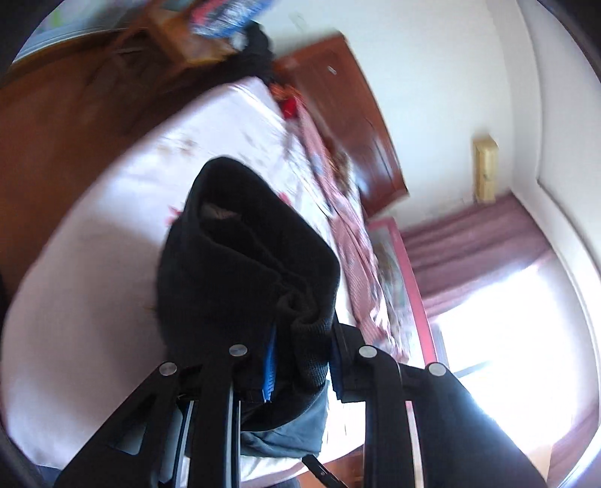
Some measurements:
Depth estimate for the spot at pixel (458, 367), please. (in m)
1.66
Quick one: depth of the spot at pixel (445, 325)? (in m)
1.97
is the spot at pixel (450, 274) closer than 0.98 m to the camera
no
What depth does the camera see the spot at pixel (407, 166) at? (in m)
2.08
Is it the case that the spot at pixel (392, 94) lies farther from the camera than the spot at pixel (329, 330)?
yes
